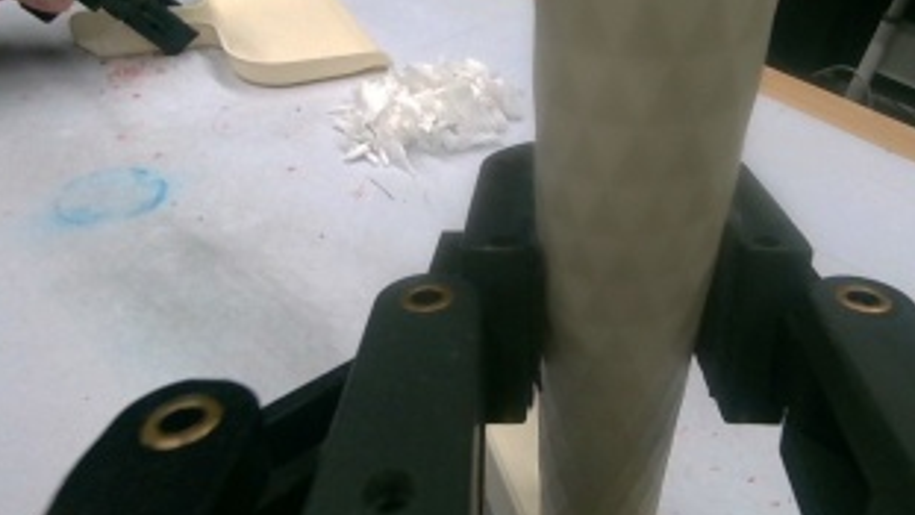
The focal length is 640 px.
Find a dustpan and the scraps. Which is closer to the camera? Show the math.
Dustpan: at (286, 16), depth ≈ 49.4 cm
Scraps: at (425, 107), depth ≈ 41.2 cm
Depths: 41.2 < 49.4
Closer to the camera: scraps
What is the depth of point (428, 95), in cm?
42.3
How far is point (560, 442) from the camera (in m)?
0.095
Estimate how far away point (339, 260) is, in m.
0.308
